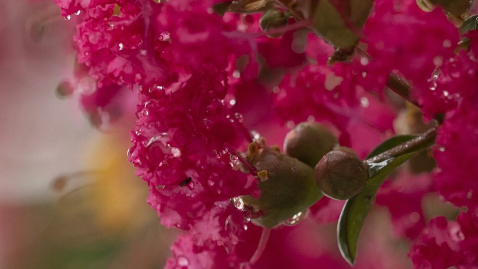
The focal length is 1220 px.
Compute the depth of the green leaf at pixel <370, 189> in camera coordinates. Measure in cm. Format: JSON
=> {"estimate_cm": 13.8}
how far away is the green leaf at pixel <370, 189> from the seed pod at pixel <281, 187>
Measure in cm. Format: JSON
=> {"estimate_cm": 1.0}
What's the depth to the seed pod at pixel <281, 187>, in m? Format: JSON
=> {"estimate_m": 0.137}
